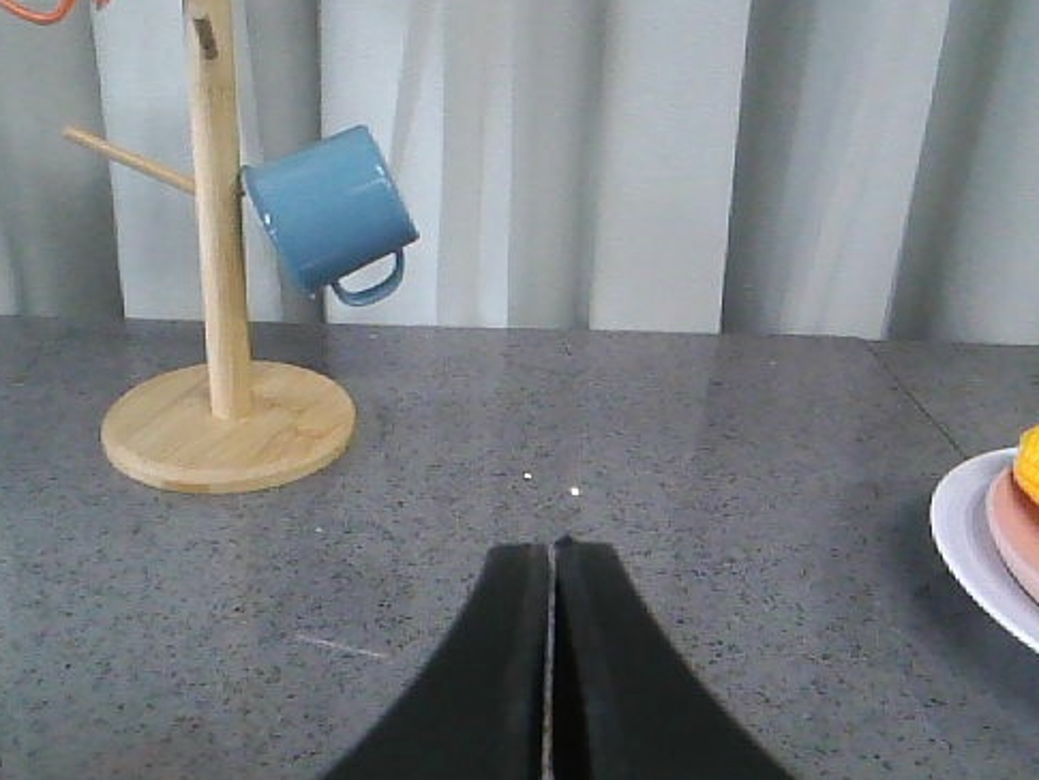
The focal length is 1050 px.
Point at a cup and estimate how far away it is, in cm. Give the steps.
Pixel: (328, 206)
Edge pixels: (277, 250), (398, 195)
Size in pixels = sqrt((398 - 277)^2 + (250 - 195)^2) = 133 px
Physical size: about 6.5 cm
Depth = focal length * physical size / size in pixels = 1050 * 6.5 / 133 = 51.3 cm
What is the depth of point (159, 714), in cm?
39.6
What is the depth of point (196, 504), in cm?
52.1
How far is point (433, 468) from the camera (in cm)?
56.7
